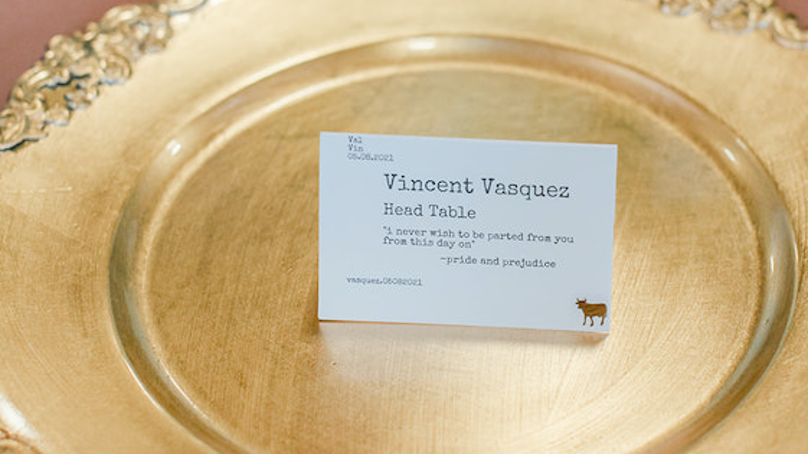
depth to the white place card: 59.7 centimeters
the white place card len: 9.1 centimeters
